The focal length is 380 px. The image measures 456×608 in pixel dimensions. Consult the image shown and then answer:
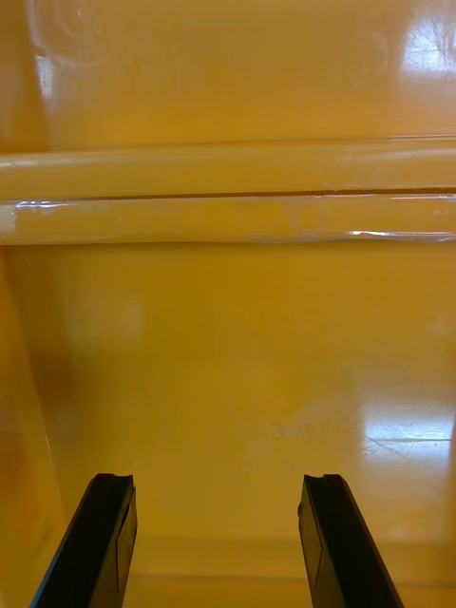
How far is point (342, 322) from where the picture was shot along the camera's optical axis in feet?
0.686

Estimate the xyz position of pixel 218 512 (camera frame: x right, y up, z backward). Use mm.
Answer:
(-1, -146, -260)

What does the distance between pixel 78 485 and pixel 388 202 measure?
0.259 metres

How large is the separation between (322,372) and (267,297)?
5.7cm

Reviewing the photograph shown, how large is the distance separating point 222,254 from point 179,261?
2.4 centimetres

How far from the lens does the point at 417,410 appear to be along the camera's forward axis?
22.6cm

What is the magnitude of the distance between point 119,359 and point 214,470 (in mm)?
99

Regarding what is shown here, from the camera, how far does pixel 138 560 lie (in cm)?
28.0

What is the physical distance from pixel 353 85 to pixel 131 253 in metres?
0.135

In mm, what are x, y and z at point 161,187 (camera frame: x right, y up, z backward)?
(-20, 40, -128)

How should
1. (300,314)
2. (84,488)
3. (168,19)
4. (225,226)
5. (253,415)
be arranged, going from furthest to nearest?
1. (84,488)
2. (253,415)
3. (300,314)
4. (168,19)
5. (225,226)

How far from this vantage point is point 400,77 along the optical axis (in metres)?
0.168

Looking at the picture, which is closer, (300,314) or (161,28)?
(161,28)

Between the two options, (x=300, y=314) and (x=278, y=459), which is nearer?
(x=300, y=314)

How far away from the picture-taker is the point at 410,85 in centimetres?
16.9

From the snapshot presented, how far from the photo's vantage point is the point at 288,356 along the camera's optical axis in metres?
0.218

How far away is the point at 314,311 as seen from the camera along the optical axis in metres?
0.207

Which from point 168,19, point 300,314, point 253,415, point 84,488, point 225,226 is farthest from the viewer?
point 84,488

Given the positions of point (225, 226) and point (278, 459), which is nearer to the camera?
point (225, 226)

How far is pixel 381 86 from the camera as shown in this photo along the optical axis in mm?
170

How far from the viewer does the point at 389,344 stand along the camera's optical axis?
0.212 metres

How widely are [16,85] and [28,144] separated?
0.026 metres

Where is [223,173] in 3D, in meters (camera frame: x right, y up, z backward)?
(0.001, 0.044, -0.125)
